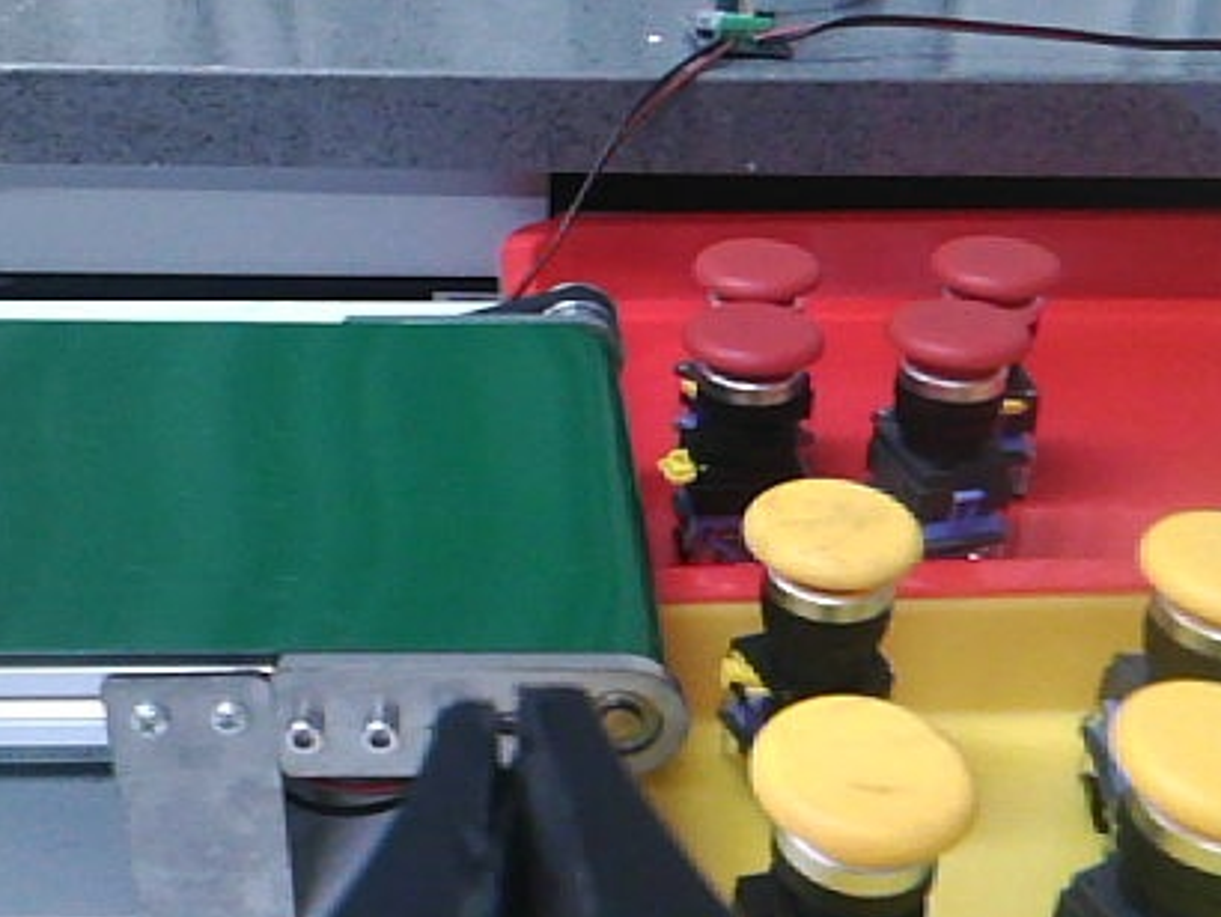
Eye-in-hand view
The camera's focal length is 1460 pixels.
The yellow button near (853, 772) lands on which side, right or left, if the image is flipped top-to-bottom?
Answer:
Right.
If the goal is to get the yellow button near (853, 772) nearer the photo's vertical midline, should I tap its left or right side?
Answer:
Right.
